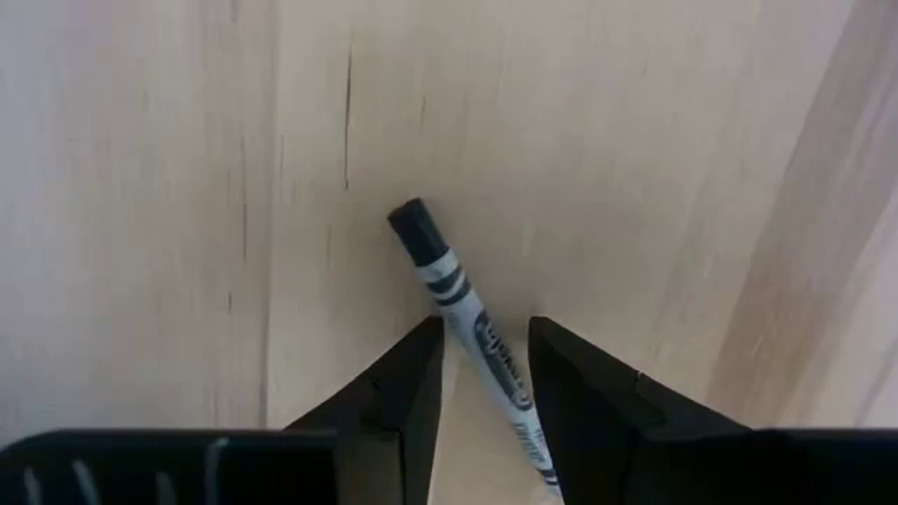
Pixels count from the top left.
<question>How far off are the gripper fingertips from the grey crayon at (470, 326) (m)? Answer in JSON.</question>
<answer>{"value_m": 0.013}</answer>
